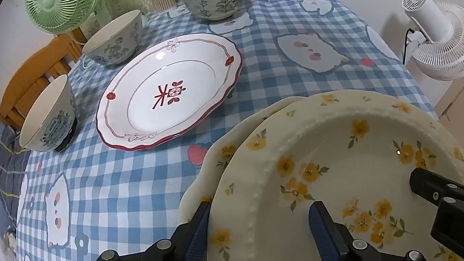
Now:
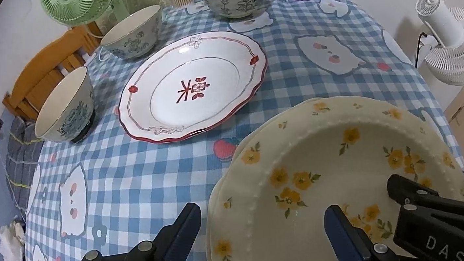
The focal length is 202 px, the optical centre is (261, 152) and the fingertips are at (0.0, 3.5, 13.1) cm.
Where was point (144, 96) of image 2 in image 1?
[121, 103]
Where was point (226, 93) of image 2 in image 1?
[201, 96]
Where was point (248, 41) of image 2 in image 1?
[225, 42]
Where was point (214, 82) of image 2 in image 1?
[190, 86]
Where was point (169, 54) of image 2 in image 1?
[147, 59]
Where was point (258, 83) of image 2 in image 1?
[231, 84]
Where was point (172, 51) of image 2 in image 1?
[150, 55]
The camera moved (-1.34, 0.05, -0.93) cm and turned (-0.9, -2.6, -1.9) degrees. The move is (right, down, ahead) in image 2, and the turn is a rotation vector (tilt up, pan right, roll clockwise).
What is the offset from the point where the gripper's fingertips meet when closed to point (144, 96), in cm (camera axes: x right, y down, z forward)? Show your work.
In image 1: (121, 103)
Lens distortion: too large to triangulate
Depth: about 21.3 cm
Right of the camera: about -14.5 cm
Down from the camera: about -7.0 cm
Offset = (right, down, depth) - fingertips = (-14.5, -7.0, 21.3) - (0.0, 3.5, 13.1) = (-14.5, -10.5, 8.2) cm
Is that point where the fingertips would close? no
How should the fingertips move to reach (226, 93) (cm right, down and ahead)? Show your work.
In image 1: (201, 96)
Lens distortion: too large to triangulate
Depth: about 21.0 cm
Right of the camera: about -3.7 cm
Down from the camera: about -6.4 cm
Offset = (right, down, depth) - fingertips = (-3.7, -6.4, 21.0) - (0.0, 3.5, 13.1) = (-3.7, -9.9, 7.9) cm
Is that point where the fingertips would close? no
